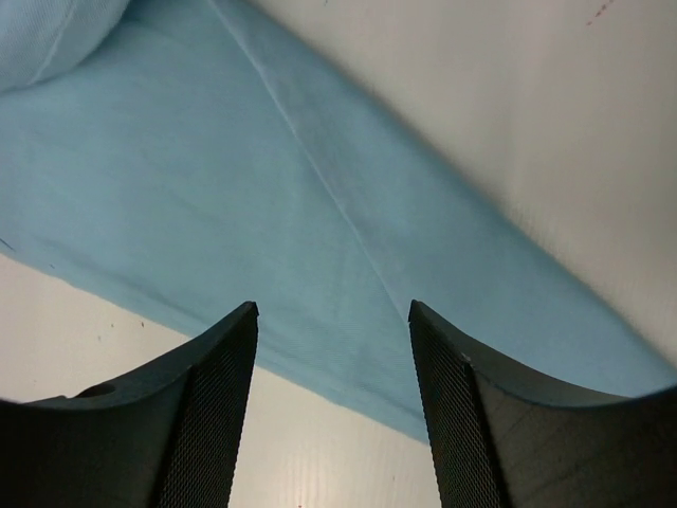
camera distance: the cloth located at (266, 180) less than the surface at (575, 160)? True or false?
False.
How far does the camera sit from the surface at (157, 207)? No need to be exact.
11 inches.
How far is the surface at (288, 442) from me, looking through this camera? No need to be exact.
Looks like 11 inches.
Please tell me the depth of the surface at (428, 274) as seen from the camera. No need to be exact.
The surface at (428, 274) sits about 9 inches away.
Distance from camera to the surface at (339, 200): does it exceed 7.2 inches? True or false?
True.
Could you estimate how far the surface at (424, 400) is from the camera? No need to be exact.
It's about 5 inches away.
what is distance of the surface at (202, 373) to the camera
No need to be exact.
The camera is 4 inches from the surface at (202, 373).
